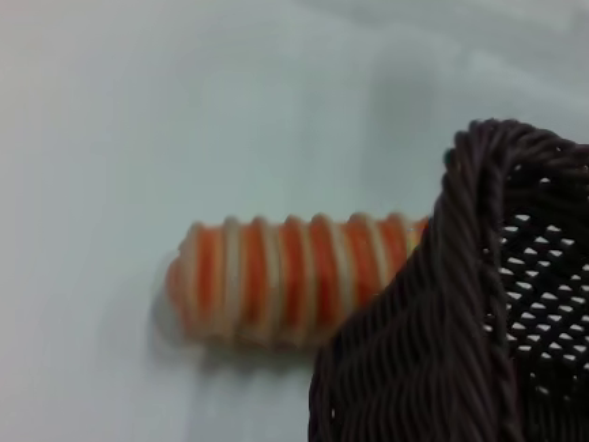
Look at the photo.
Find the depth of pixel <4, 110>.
42 centimetres.
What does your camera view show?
It shows an orange and cream striped object on a pale surface, partly hidden behind a dark woven basket.
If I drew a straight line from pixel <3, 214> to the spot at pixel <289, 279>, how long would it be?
14 centimetres.
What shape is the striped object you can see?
It is roughly a cylinder with a rounded end and raised ridges around it.
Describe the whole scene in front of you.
An orange-red object with pale ridged bands lies on a plain, whitish surface. A dark brown woven basket at the lower right covers part of it, and small gaps show through the basket's weave. The background is pale and blurry.
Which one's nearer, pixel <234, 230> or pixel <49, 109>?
Pixel <234, 230>.
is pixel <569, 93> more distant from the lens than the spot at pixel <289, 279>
Yes.
